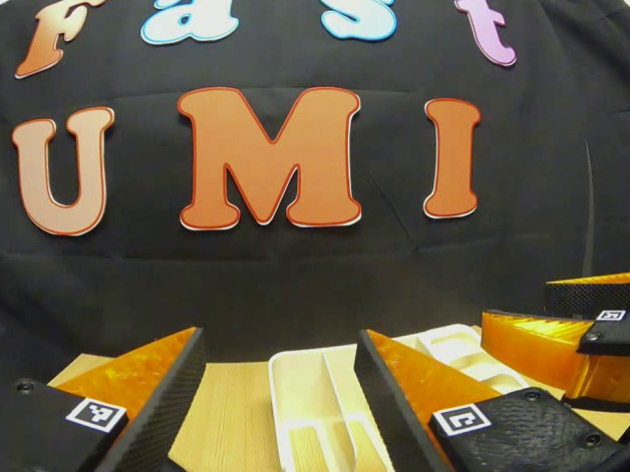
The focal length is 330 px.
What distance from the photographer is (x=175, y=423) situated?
0.292 ft

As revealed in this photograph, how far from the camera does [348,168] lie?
65.6cm

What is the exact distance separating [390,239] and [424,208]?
0.109m

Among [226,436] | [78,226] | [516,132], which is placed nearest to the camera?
[226,436]

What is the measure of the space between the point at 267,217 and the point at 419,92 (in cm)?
47.9

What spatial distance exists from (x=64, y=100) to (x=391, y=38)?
2.663 ft

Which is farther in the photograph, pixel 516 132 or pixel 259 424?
pixel 516 132

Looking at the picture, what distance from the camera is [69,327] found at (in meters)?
0.634

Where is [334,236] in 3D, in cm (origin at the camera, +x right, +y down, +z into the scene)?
(4.2, 0.1, 68.6)

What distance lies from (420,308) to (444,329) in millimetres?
249

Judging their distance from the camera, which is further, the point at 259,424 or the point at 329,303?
the point at 329,303

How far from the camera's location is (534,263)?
814mm

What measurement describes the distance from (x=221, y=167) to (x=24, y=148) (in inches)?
21.20

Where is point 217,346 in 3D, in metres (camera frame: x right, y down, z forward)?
(-0.227, 0.307, 0.707)

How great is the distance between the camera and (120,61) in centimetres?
53.3

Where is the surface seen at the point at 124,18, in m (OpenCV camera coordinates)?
(-0.457, -0.607, 0.509)

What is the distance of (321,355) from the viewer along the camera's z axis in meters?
0.485

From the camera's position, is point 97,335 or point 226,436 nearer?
point 226,436

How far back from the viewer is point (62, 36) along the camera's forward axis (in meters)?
0.476

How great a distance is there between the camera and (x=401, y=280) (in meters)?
0.740

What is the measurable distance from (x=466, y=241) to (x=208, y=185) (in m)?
0.620

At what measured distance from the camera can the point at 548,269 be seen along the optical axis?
83.7 cm

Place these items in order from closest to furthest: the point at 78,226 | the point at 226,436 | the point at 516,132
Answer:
the point at 226,436, the point at 78,226, the point at 516,132
